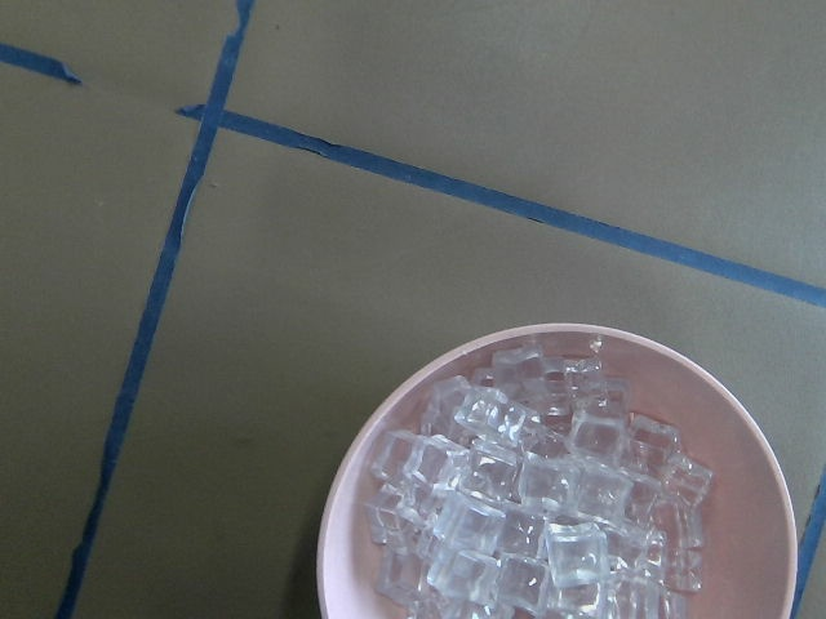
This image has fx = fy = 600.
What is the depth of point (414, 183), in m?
0.339
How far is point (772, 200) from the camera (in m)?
0.347
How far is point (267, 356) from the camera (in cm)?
33.8
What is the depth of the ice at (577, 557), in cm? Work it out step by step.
Real span ≈ 2.8 cm
Edges: (575, 525), (580, 584)
Apparent span = √((580 - 575)² + (584 - 525)²) = 59 px
Depth = focal length · real span / apparent span = 600 · 2.8 / 59 = 28.5 cm
